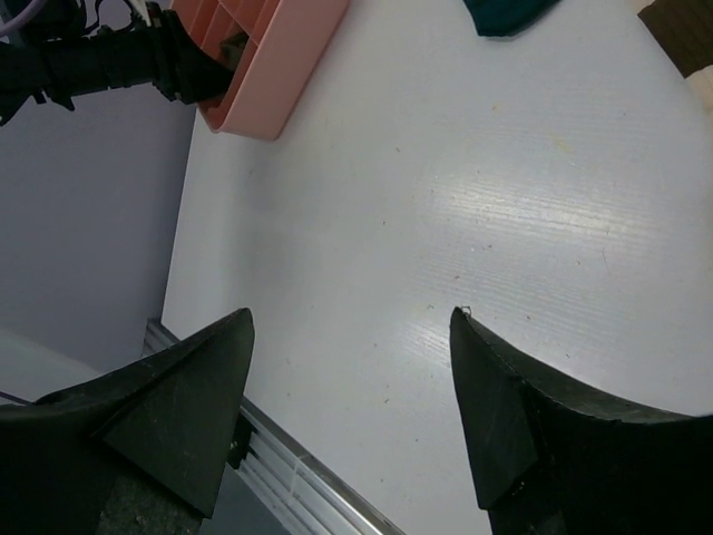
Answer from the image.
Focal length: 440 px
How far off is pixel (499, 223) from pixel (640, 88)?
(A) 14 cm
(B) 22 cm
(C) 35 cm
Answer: (A) 14 cm
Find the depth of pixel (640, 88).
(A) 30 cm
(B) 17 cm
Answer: (A) 30 cm
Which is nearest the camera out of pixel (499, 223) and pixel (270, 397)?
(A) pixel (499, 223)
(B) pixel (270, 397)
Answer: (A) pixel (499, 223)
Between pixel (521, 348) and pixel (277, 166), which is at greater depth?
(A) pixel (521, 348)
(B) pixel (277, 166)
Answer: (B) pixel (277, 166)
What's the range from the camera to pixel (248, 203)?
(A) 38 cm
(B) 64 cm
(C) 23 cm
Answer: (B) 64 cm
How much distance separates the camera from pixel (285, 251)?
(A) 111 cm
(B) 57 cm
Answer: (B) 57 cm
